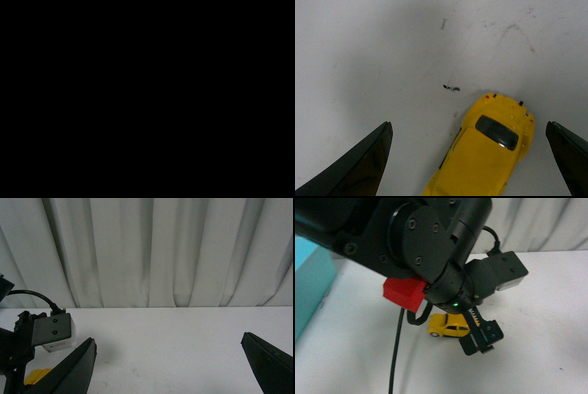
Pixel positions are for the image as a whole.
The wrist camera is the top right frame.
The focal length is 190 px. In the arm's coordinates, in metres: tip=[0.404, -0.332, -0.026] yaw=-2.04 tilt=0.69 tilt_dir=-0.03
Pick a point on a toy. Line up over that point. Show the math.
Toy: pixel (485, 152)
Spot straight below the gripper: (473, 119)
Offset right in the image ≈ 0.009 m
Offset up in the image ≈ -0.019 m
Image right, in the arm's axes = (cos(yaw), sin(yaw)) = (cos(-2.04), sin(-2.04)) = (-0.452, -0.892)
Image up, in the arm's axes = (-sin(yaw), cos(yaw)) = (0.892, -0.452)
Move = offset right × image right + offset up × image up = 0.009 × (-0.452, -0.892) + (-0.019) × (0.892, -0.452) = (-0.021, 0.001) m
Goal = tip + move = (0.404, -0.332) + (-0.021, 0.001) = (0.383, -0.331) m
Length of the move = √((-0.021)² + 0.001²) = 0.021 m
Lined up before moving (within 0.02 m)? 0.021 ≥ 0.02, so no
